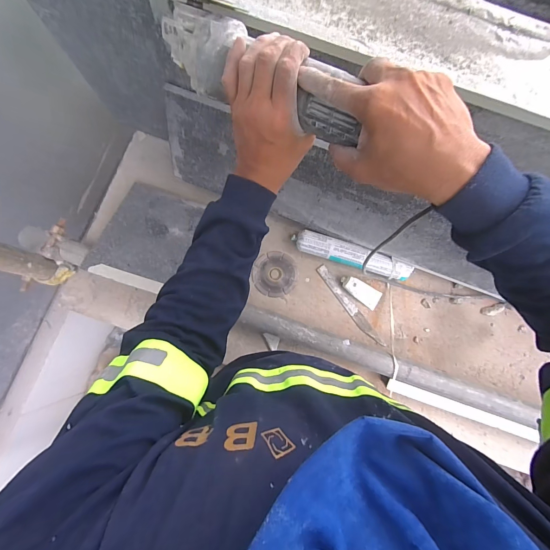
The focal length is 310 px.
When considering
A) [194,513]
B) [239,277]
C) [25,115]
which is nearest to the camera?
[194,513]

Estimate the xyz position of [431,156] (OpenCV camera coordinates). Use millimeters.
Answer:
(118, -89, 232)

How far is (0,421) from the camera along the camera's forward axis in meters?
1.003

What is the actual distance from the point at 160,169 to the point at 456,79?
623 millimetres

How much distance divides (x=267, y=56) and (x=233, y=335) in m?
0.545

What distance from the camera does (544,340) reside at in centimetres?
28.4

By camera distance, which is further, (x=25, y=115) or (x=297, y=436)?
(x=25, y=115)

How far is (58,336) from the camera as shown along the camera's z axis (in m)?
1.063

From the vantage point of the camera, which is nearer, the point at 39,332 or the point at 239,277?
the point at 239,277

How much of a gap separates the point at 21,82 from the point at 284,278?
2.331 feet

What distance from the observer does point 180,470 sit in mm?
196

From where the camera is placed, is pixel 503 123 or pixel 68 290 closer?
pixel 503 123

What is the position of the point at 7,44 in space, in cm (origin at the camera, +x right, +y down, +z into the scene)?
(-53.2, -45.8, 61.0)

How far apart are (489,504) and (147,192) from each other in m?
0.761

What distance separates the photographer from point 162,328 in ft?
1.079

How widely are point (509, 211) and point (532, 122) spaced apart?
231 millimetres

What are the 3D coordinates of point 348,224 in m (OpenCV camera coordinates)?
(0.155, -0.108, 0.651)

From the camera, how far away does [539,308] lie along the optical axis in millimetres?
258

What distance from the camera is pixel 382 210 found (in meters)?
0.592

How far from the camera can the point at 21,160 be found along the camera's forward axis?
2.398ft

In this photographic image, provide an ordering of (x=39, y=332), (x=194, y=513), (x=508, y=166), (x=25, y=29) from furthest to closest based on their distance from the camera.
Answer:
(x=39, y=332)
(x=25, y=29)
(x=508, y=166)
(x=194, y=513)

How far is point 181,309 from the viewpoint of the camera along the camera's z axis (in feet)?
1.102

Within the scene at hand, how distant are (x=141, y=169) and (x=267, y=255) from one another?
374mm
